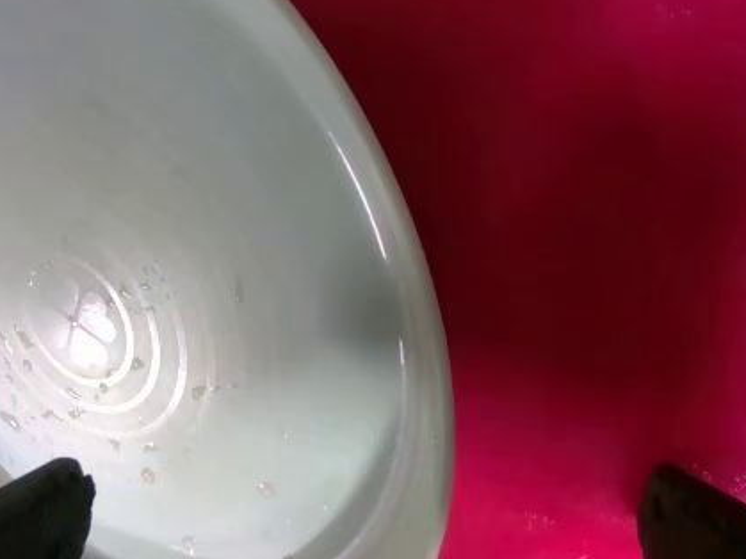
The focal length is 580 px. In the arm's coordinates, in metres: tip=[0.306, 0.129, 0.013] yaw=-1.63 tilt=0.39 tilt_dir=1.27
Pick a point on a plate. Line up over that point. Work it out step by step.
Plate: at (136, 299)
Spot straight below the gripper: (403, 419)
Error right in the image: about -0.062 m
Error up in the image: about 0.017 m
Image right, in the arm's axes = (cos(yaw), sin(yaw)) = (cos(-1.63), sin(-1.63)) = (-0.059, -0.998)
Image up, in the arm's axes = (-sin(yaw), cos(yaw)) = (0.998, -0.059)
Move = error right * image right + error up * image up = -0.062 * (-0.059, -0.998) + 0.017 * (0.998, -0.059) = (0.021, 0.061) m
Target = tip + move = (0.306, 0.129) + (0.021, 0.061) = (0.327, 0.190) m
Length of the move = sqrt(0.021^2 + 0.061^2) = 0.065 m
Lined up to begin with (within 0.02 m)? 0.065 >= 0.02, so no
